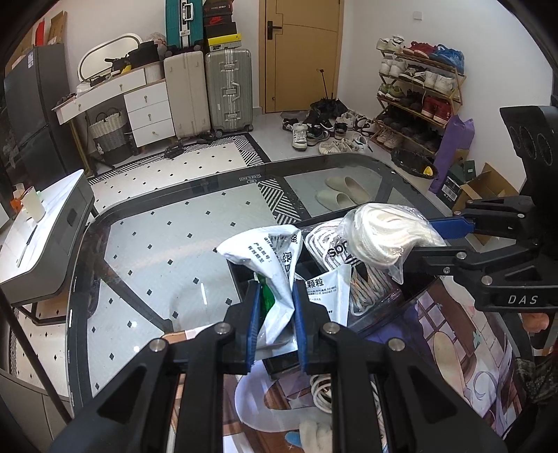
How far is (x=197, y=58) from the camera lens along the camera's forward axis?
1.062 m

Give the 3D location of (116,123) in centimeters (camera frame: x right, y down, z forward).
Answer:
(-126.8, -84.9, 116.1)

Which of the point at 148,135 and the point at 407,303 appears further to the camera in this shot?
the point at 148,135

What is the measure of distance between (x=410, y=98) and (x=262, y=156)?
3.983ft

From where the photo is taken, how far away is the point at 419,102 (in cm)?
107.2

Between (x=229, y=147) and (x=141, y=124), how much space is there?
75.8 centimetres

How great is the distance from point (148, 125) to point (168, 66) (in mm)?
496

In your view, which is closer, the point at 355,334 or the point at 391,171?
the point at 355,334

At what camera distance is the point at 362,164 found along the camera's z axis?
19.05 inches

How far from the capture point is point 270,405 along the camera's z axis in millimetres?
147

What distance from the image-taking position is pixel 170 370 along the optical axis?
0.188 feet

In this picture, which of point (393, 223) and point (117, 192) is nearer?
point (393, 223)

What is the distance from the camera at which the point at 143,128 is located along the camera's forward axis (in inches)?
50.49

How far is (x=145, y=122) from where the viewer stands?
125.5 cm

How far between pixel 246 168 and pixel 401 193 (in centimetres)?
34.3

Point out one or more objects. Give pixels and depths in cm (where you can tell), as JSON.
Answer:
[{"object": "glass table", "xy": [146, 251]}, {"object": "loose white cord", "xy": [322, 394]}, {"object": "black box", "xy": [244, 279]}, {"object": "printed mat", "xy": [453, 348]}, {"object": "white printed pouch", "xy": [275, 258], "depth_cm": 11.1}]

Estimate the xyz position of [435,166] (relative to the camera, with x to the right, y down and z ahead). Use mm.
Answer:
(1027, -426, 1067)

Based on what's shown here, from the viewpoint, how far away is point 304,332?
7.7 centimetres
